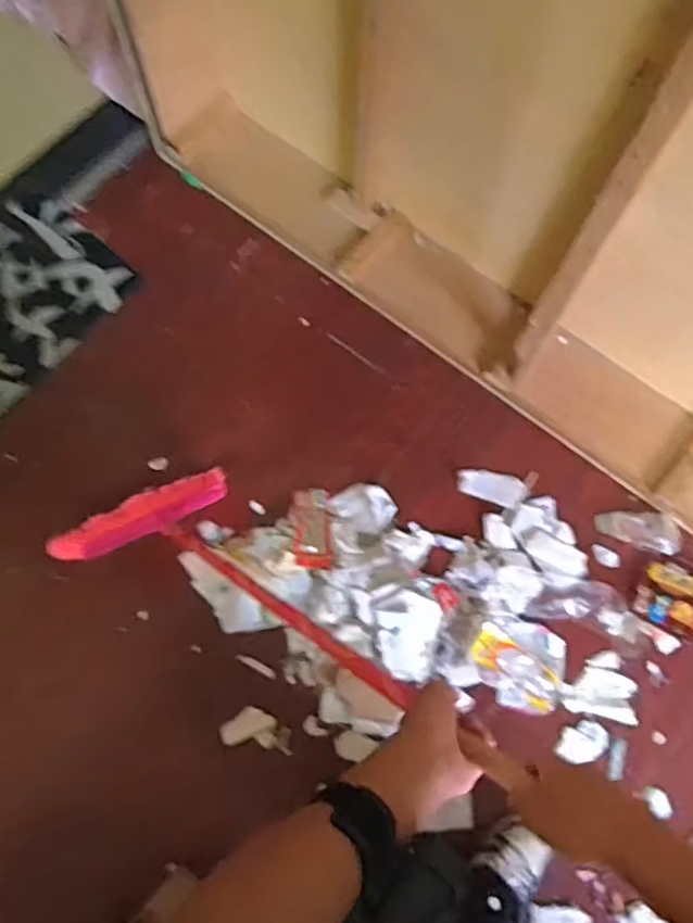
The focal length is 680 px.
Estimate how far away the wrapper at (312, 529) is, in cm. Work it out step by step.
Opposite edges: (307, 490), (315, 569)
Physical size ≈ 16.2 cm
Apparent size = √((315 − 307)² + (569 − 490)²) = 79 px
Distance = focal length × physical size / apparent size = 680 × 16.2 / 79 = 139.4 cm
